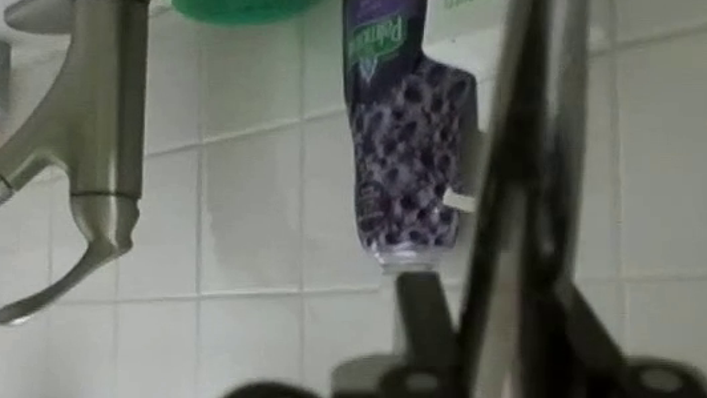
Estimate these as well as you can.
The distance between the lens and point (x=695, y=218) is 44.8 cm.
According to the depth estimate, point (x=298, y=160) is 63.3 cm from the camera.
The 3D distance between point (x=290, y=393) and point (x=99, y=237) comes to 56.5 cm.
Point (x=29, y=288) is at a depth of 86.9 cm.
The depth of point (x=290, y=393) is 12.1 cm.
